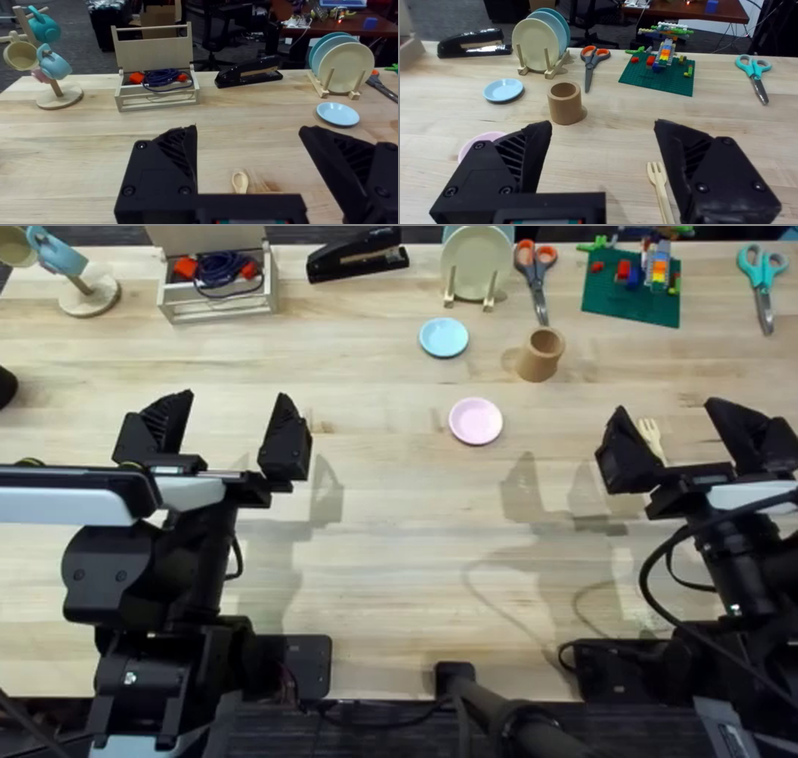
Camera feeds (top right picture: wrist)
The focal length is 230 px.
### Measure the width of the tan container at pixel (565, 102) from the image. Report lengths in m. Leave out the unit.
0.06

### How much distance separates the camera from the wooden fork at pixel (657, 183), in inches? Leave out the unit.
12

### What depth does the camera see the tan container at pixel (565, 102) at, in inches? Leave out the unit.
15

